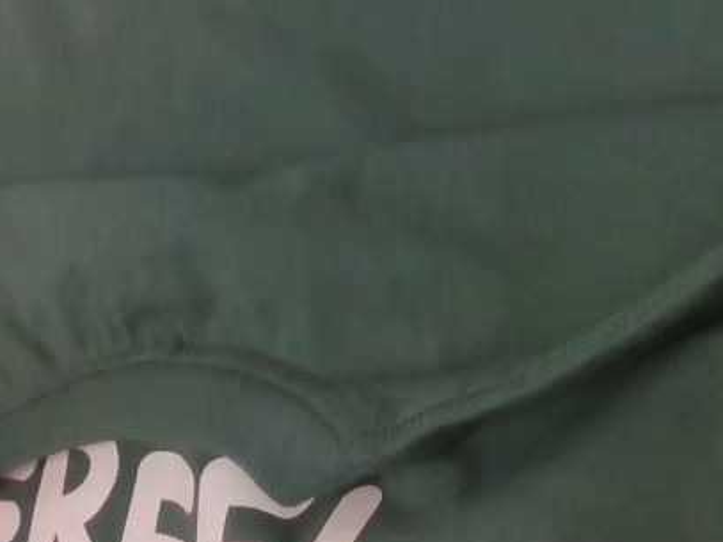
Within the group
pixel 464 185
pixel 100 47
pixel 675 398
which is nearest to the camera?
pixel 675 398

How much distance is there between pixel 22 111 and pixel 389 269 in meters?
0.185

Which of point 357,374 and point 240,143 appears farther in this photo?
point 240,143

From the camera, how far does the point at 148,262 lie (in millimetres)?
338

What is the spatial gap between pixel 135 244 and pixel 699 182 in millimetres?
181

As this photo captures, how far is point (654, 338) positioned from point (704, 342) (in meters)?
0.012

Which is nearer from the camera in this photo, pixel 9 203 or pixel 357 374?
pixel 357 374

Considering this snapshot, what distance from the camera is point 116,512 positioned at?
0.319 m

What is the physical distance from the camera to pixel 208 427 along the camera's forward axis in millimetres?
305

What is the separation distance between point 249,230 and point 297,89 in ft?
0.145

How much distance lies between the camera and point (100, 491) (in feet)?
1.066

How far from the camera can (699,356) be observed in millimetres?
230

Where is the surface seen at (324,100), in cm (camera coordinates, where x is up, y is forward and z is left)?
(5.0, 31.2, 1.1)

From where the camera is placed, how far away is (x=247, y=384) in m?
0.300

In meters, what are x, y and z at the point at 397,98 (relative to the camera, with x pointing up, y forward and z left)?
(0.048, 0.297, -0.010)

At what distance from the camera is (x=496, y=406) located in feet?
0.835

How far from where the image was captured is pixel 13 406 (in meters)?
0.357

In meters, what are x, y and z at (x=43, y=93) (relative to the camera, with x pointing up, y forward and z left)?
(0.064, 0.396, 0.114)

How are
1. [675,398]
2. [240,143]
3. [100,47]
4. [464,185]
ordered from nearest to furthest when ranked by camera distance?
[675,398] → [464,185] → [240,143] → [100,47]

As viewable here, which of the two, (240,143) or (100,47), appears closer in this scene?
(240,143)

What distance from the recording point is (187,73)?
352 mm

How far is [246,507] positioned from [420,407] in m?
0.059

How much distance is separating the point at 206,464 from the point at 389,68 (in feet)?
0.397
